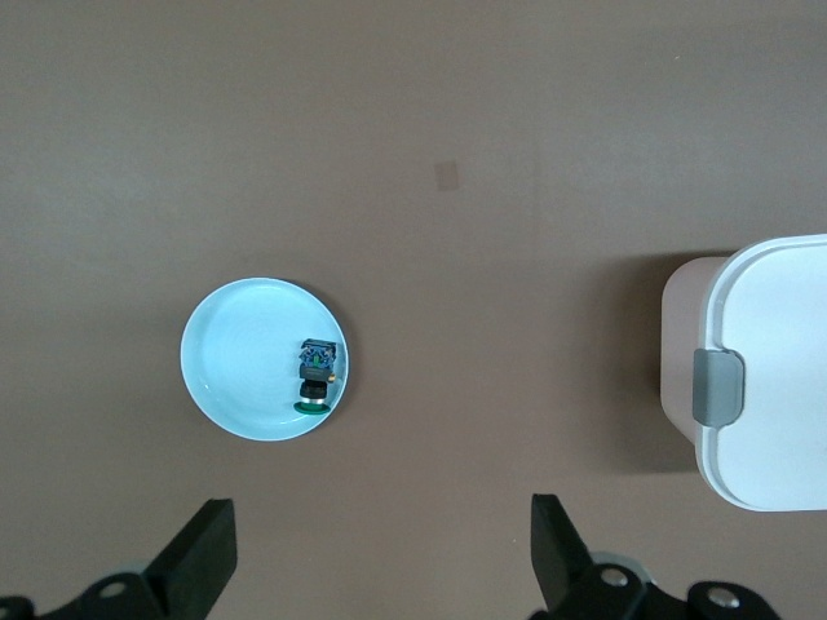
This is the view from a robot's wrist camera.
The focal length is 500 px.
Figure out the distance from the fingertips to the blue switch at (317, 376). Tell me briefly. approx 15.2 inches
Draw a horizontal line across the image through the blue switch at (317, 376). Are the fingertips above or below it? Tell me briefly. The fingertips appear below the blue switch at (317, 376) in the image.
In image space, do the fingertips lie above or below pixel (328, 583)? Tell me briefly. The fingertips appear above pixel (328, 583) in the photo.
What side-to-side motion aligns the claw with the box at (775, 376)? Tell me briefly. Estimate: 11.9 inches right.
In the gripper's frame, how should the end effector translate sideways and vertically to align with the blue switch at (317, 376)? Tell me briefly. Move the gripper 3.9 inches left and 1.4 inches down.
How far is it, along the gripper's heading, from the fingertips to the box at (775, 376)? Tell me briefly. About 9.5 inches along the axis.
